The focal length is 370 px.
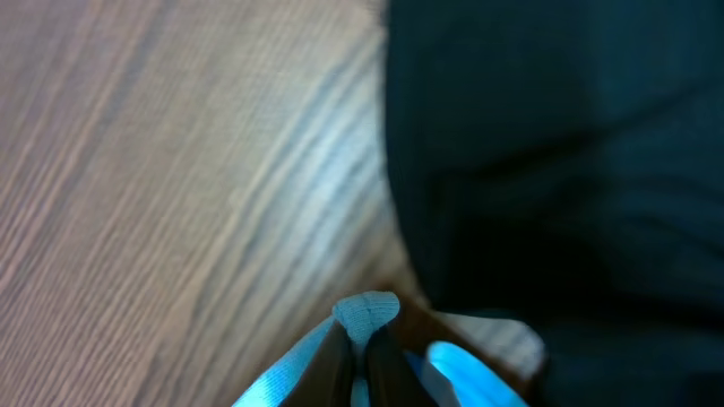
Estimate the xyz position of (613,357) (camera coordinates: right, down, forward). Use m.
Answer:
(0.098, 0.060, 0.140)

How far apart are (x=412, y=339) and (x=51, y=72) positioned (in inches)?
8.39

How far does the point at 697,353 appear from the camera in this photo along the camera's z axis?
132mm

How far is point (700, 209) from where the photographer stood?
130 mm

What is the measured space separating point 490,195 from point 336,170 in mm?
64

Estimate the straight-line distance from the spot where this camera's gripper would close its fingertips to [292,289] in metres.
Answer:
0.08

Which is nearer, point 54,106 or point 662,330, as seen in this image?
point 662,330

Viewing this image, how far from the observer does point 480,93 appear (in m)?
0.14

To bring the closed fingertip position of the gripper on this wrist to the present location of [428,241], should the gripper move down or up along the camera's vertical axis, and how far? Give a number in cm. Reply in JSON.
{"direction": "up", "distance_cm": 1.9}

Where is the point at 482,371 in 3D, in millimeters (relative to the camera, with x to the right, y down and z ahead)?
(51, 69, 149)

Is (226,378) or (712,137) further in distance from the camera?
(226,378)

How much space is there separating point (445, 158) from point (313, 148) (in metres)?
0.06

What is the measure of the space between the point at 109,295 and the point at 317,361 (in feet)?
0.55

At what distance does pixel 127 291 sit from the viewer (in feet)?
0.60

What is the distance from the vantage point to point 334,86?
0.505 feet

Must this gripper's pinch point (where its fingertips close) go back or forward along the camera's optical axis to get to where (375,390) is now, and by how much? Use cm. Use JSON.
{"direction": "back", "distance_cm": 3.5}

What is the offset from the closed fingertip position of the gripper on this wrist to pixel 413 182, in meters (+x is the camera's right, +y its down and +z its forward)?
(0.022, -0.043, 0.052)

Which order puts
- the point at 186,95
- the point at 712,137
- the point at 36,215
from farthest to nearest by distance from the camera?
the point at 36,215
the point at 186,95
the point at 712,137

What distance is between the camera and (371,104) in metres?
0.15

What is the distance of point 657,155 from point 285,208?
0.481ft

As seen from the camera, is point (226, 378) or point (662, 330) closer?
point (662, 330)

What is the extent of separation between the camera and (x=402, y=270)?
158 mm

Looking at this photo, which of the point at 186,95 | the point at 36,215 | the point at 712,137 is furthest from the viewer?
the point at 36,215

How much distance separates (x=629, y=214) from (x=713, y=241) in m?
0.03

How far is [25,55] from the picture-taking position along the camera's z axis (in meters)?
0.18

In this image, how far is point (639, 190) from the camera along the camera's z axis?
0.441 ft

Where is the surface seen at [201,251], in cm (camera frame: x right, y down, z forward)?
(-7.4, 2.3, 17.3)
